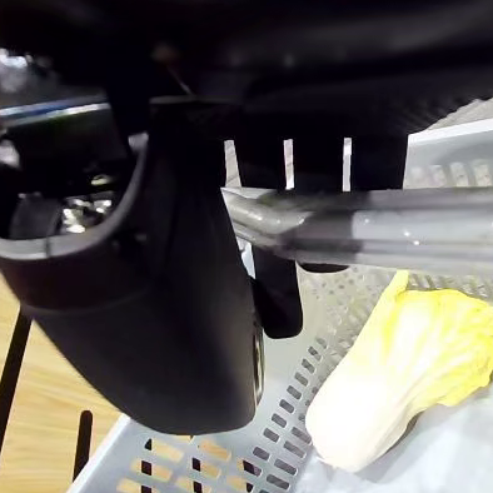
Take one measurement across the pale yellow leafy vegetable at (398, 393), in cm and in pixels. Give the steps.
Physical span: about 17.1 cm
Opposite edges: (349, 470), (463, 294)
Span in the image = sqrt((463 - 349)^2 + (470 - 294)^2) = 210 px
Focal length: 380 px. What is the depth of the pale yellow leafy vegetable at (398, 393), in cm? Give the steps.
Depth = focal length * physical span / span in the image = 380 * 17.1 / 210 = 30.9 cm
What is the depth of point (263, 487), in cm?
28.7
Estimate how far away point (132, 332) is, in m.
0.062
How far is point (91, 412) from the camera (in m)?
0.462
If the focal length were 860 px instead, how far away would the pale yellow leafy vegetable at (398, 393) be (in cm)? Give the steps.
Depth = focal length * physical span / span in the image = 860 * 17.1 / 210 = 70.0 cm
